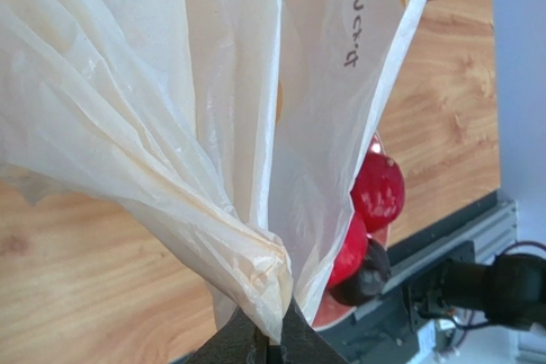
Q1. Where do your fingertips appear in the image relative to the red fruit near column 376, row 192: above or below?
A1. Below

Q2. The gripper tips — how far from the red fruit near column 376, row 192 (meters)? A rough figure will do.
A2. Approx. 0.28 m

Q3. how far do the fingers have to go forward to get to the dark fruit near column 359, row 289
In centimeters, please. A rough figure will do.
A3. Approx. 15 cm

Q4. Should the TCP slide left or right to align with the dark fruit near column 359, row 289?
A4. Right

